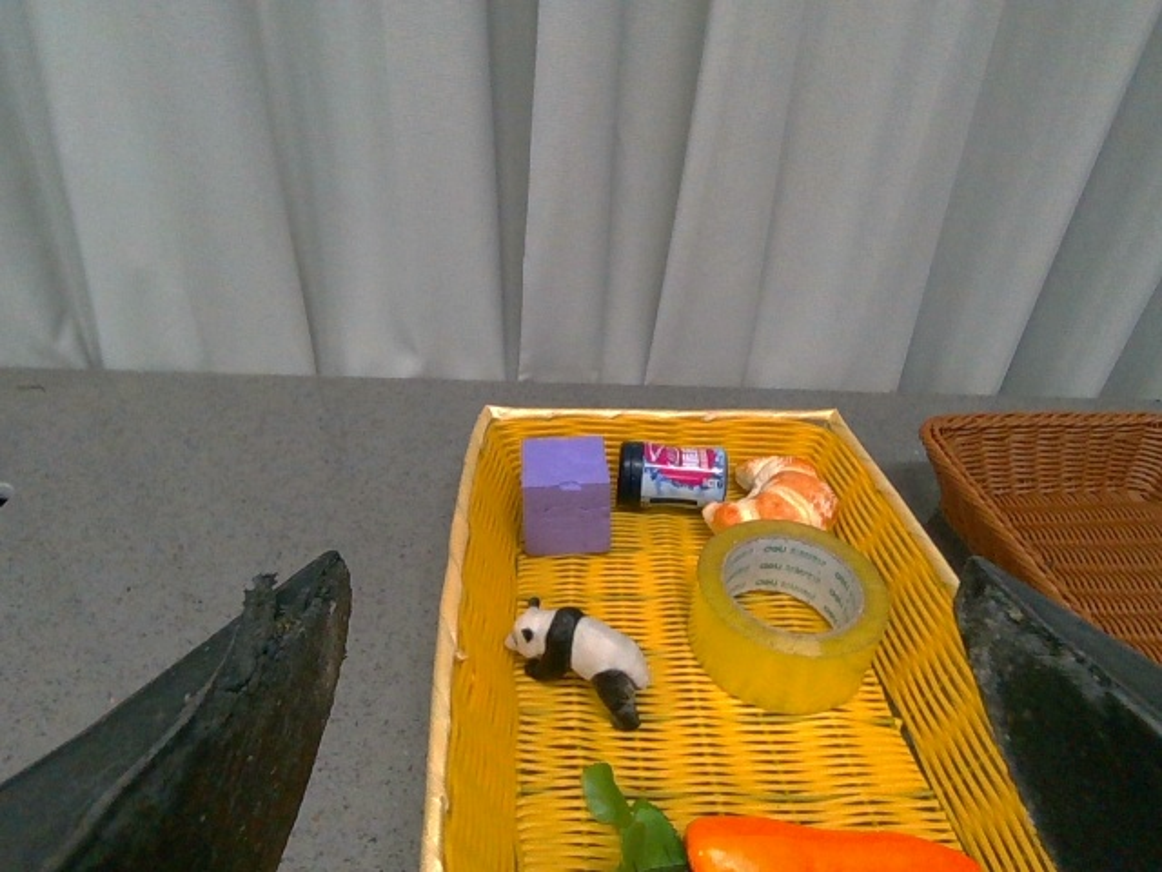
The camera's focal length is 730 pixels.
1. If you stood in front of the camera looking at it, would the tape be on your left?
yes
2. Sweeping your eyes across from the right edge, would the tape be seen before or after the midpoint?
before
